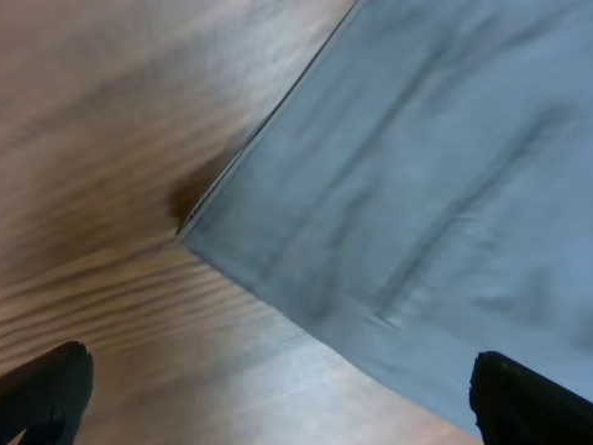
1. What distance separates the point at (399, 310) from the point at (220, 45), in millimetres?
The segment joining the point at (399, 310) and the point at (220, 45) has a length of 157mm.
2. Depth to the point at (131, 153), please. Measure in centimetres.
From the lens, the point at (131, 153) is about 17.2cm away.
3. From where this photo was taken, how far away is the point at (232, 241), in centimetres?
The camera is separated from the point at (232, 241) by 18.9cm.
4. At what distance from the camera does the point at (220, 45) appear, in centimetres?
The depth of the point at (220, 45) is 16.9cm.
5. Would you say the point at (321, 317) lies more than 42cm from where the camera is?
no
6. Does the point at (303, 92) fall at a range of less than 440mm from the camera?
yes
